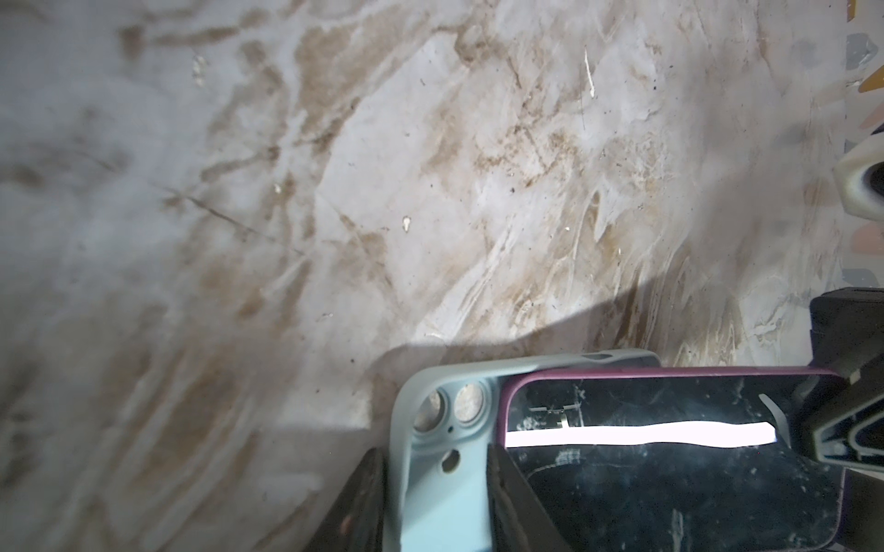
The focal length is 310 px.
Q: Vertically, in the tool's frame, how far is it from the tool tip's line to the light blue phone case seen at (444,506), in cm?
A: 2.3 centimetres down
